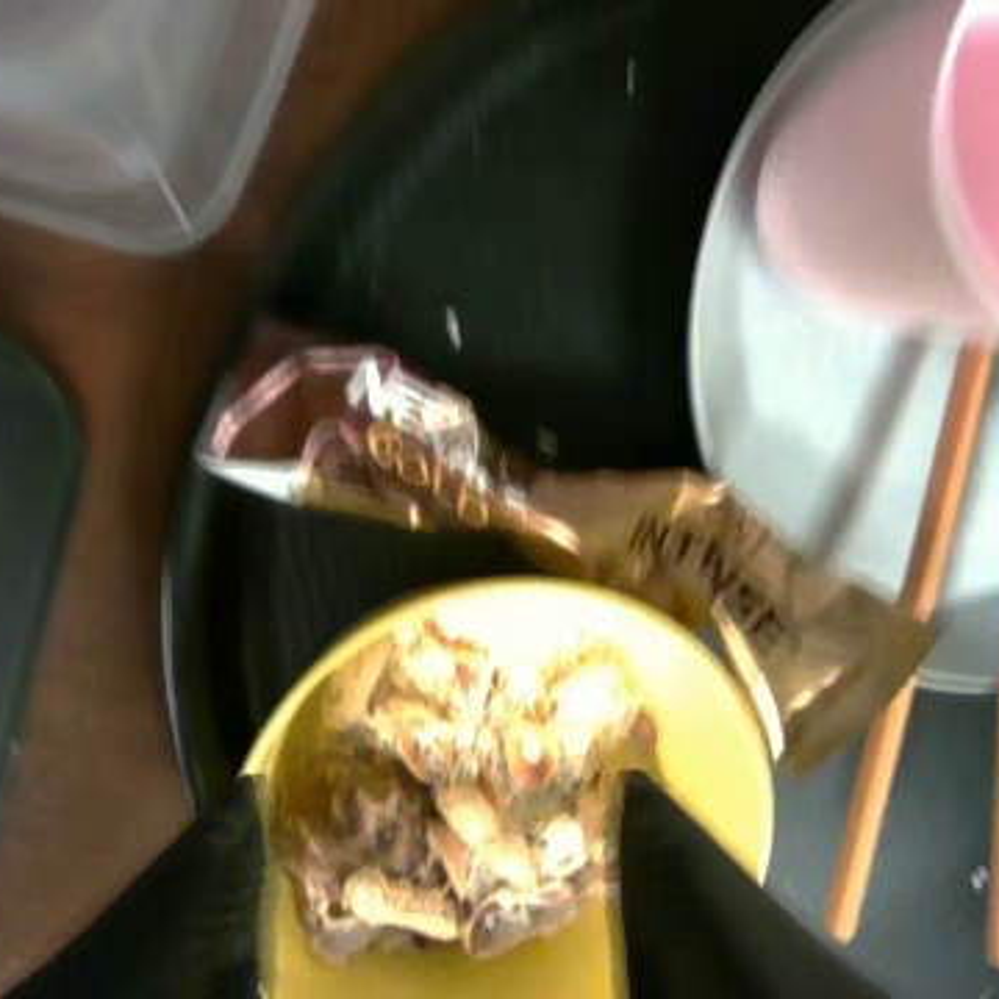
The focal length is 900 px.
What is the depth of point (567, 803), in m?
0.221
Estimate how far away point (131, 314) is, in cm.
20.7
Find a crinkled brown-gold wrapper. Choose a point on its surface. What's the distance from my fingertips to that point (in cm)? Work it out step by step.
Where the fingertips would meet: at (439, 820), depth: about 9.5 cm
Crinkled brown-gold wrapper: at (339, 434), depth: about 19.8 cm
Ahead = object depth - fingertip depth = 19.8 - 9.5 = 10.3 cm
Right of the fingertips: about -2.3 cm
Down from the fingertips: about -4.8 cm
Total distance = sqrt(ahead^2 + right^2 + down^2) = sqrt(10.3^2 + (-2.3)^2 + (-4.8)^2) = 11.6 cm
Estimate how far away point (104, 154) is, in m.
0.200
